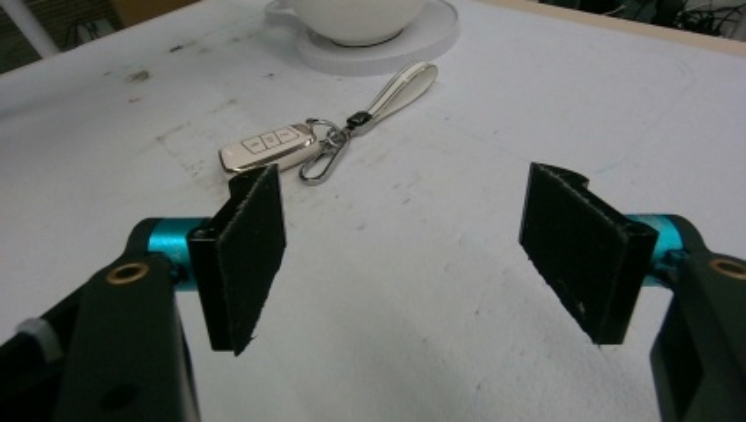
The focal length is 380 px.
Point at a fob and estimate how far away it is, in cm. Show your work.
Location: (285, 145)
Endpoints: (224, 167), (315, 137)
Apparent size = √((315 - 224)² + (167 - 137)²) = 96 px
True size ≈ 6.3 cm
Depth = focal length · true size / apparent size = 380 · 6.3 / 96 = 24.9 cm
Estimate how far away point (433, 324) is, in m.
0.175
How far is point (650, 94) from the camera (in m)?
0.272
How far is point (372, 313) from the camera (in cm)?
18.3
